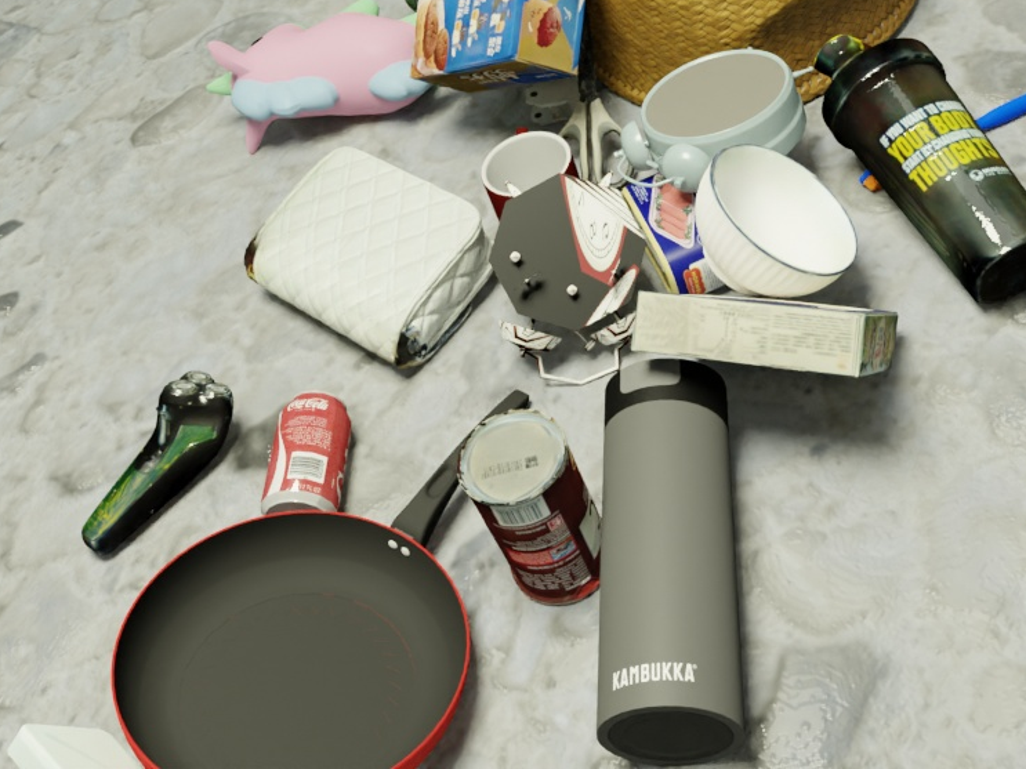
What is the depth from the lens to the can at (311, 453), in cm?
91.0
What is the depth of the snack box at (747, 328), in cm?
83.2
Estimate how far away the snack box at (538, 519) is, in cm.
79.3
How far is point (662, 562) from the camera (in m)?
0.735
